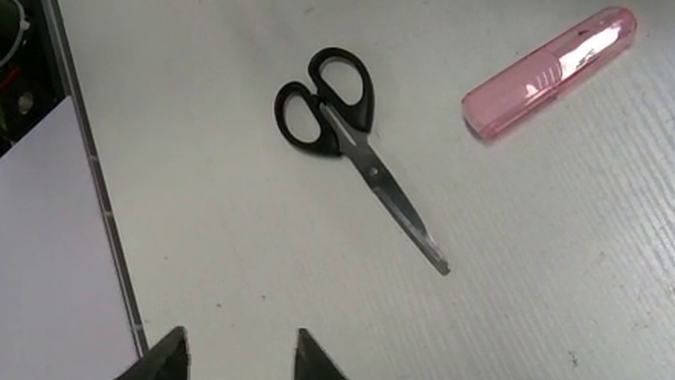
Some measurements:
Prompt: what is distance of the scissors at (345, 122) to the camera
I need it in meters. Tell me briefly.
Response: Looks like 0.357m.

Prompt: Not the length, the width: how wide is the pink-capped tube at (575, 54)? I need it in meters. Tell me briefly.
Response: Best guess: 0.025m.

